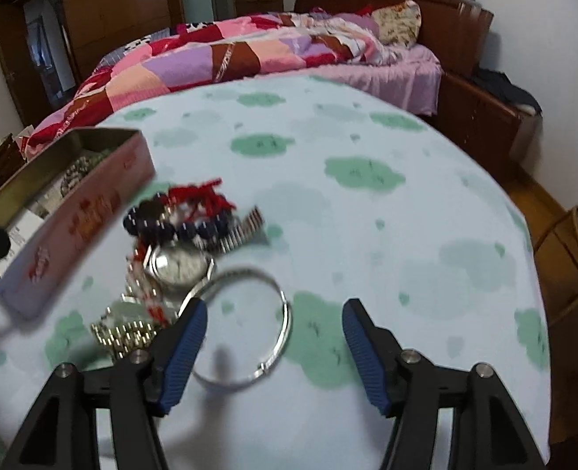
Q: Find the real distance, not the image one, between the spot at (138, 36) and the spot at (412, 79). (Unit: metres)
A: ~2.881 m
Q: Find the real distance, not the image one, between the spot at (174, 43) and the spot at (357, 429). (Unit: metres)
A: ~1.298 m
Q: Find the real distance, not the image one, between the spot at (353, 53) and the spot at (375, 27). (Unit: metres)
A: ~0.487 m
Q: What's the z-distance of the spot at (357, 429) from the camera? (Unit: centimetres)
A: The spot at (357, 429) sits about 9.9 cm away.
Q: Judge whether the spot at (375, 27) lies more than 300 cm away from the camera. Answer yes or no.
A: No
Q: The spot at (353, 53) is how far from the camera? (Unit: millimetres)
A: The camera is 999 mm from the spot at (353, 53).
